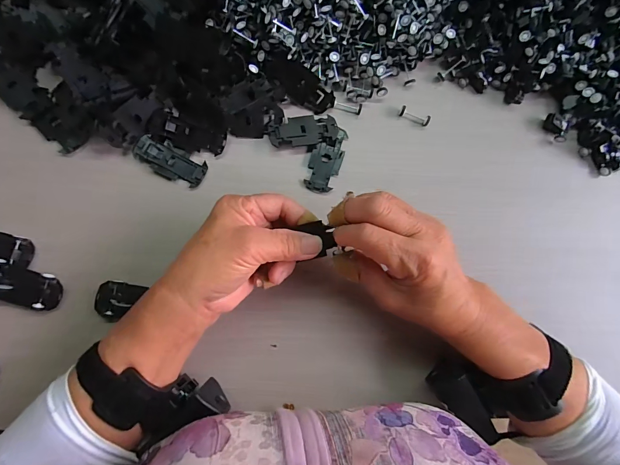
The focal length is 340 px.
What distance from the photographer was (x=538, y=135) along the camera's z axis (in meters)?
0.355

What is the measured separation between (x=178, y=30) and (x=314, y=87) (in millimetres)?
123

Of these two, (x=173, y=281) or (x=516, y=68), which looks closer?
(x=173, y=281)

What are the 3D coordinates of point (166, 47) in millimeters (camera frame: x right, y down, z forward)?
(-122, -158, 287)

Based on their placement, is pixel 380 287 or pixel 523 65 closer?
pixel 380 287

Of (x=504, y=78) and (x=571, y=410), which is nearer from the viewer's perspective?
(x=571, y=410)

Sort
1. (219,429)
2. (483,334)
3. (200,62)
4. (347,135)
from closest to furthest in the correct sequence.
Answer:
(219,429)
(483,334)
(200,62)
(347,135)

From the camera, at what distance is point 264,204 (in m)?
0.256

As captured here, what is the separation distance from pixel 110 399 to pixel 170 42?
282 mm

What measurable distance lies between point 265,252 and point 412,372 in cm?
17.7

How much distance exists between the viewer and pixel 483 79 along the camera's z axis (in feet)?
1.110

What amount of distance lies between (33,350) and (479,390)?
37.3 cm

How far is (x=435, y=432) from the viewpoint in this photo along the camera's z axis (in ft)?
0.718

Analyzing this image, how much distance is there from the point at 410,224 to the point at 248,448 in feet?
0.563

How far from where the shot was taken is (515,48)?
33.3 centimetres

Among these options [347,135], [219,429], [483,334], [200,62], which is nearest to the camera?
[219,429]

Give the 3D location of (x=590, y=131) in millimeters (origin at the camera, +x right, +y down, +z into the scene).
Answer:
(288, -104, 346)

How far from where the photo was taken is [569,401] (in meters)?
0.255

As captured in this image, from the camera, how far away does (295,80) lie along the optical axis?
12.26 inches

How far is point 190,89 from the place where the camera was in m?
0.300

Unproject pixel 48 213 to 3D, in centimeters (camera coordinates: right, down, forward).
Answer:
(-22.5, -1.6, 29.0)

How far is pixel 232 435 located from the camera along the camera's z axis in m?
0.211

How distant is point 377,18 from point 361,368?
1.068ft
